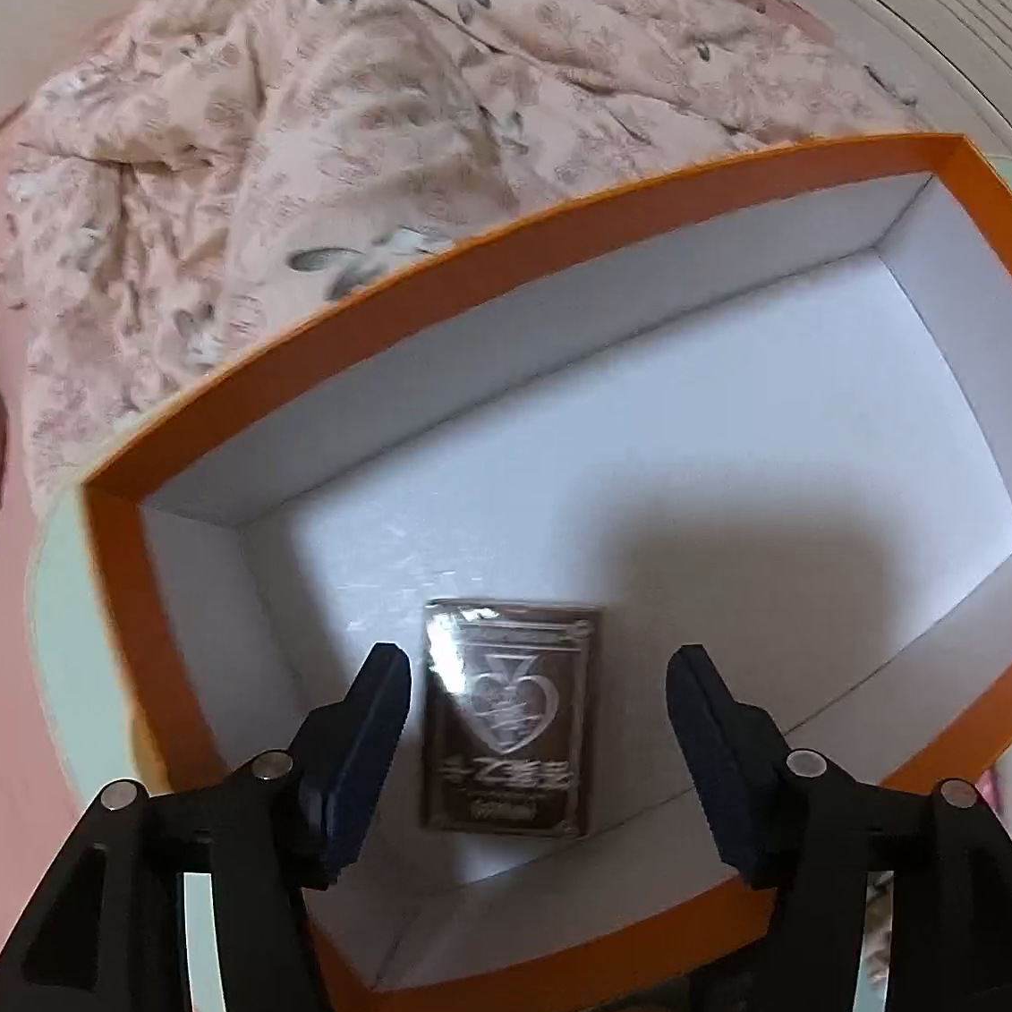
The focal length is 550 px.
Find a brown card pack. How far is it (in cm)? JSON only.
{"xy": [512, 715], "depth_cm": 12.9}
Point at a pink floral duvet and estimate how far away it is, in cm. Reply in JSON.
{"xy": [404, 124], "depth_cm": 28.0}
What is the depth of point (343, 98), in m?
0.284
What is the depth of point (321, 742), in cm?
8.2
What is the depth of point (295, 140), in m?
0.292
